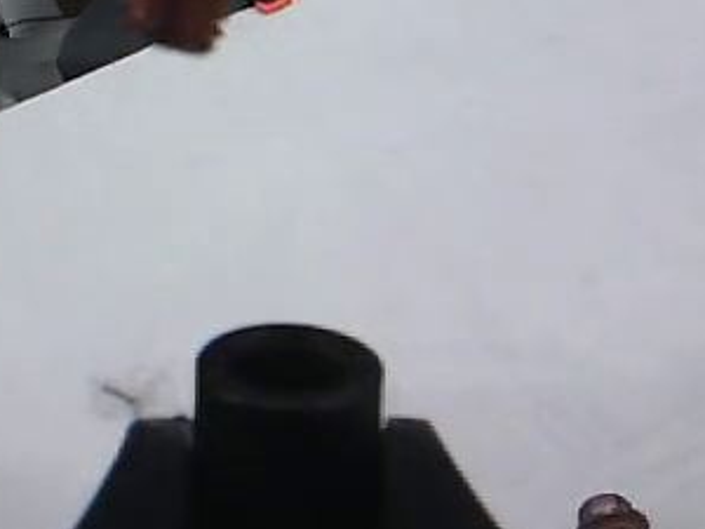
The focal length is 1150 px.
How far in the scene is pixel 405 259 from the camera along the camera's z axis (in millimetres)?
456

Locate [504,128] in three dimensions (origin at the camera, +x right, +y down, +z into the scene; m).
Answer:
(0.066, -0.060, 0.505)

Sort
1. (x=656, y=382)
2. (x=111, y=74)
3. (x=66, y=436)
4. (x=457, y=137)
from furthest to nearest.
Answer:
(x=111, y=74) > (x=457, y=137) > (x=66, y=436) > (x=656, y=382)

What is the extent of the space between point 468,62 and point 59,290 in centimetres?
22.0

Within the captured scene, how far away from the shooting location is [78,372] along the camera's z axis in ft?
1.481

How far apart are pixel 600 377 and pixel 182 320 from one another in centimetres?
16.6

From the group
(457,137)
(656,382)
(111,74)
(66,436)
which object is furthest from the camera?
(111,74)

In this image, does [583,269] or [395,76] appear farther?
[395,76]

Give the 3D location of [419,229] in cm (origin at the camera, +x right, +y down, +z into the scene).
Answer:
(2.7, -1.4, 46.9)

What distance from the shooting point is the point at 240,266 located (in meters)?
0.478

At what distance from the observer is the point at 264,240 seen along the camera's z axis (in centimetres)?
48.7

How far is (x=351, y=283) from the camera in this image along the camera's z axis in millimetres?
453

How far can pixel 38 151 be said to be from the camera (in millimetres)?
590

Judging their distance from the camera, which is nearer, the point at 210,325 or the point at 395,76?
the point at 210,325

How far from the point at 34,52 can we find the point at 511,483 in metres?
1.808

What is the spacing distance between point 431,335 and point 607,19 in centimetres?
21.2

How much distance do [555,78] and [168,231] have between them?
18.8cm

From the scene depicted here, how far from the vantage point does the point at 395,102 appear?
1.779ft

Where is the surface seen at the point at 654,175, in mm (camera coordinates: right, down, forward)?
(117, -35, 458)

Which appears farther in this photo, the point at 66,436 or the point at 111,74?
the point at 111,74

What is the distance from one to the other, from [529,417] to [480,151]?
0.492ft

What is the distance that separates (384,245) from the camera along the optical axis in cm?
46.5

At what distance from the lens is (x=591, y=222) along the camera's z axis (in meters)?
0.446
